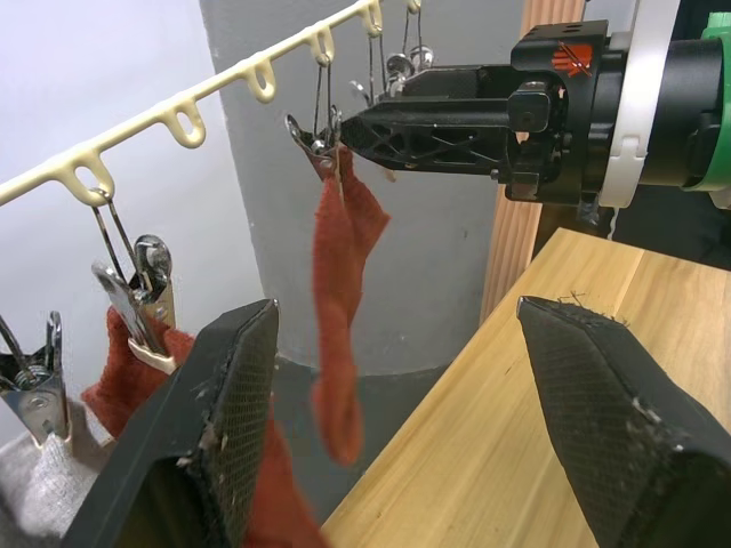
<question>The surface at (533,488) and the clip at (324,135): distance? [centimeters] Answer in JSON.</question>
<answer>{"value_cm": 25.6}</answer>
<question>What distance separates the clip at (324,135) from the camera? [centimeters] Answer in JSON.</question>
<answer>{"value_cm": 15.8}</answer>
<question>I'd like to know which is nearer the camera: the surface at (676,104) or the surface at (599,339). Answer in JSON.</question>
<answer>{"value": "surface at (599,339)"}</answer>
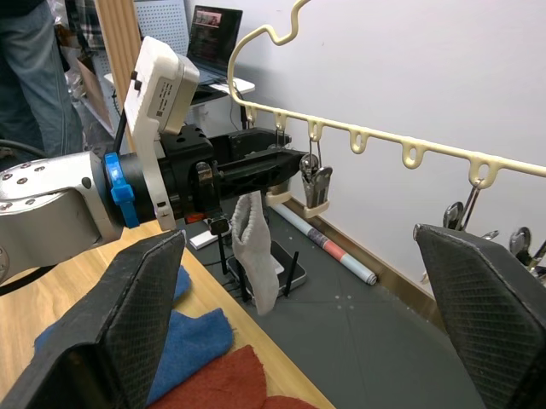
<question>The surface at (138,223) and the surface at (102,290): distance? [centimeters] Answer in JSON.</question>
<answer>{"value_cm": 16.1}</answer>
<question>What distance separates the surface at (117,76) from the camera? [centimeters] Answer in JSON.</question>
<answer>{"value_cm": 43.7}</answer>
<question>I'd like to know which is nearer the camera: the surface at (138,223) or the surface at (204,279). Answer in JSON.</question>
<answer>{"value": "surface at (138,223)"}</answer>
